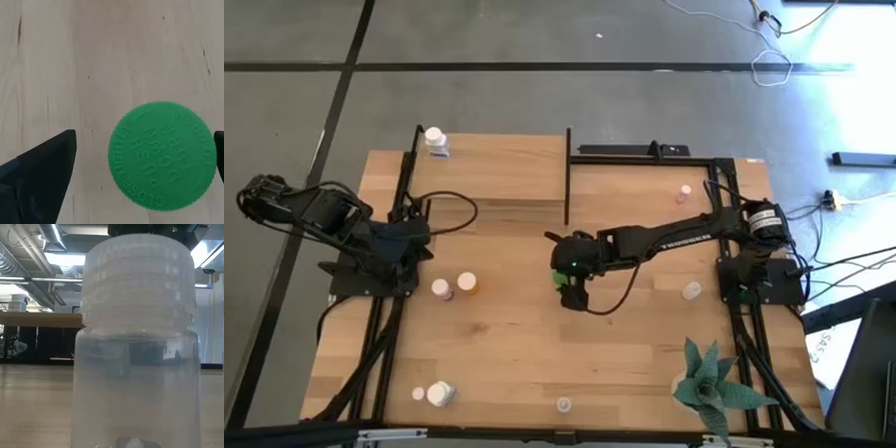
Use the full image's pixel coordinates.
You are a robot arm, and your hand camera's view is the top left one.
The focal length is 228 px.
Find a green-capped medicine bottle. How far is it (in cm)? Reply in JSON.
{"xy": [163, 155], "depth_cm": 8.6}
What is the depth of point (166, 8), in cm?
20.5
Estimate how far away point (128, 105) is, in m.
0.189
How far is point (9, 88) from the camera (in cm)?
20.0
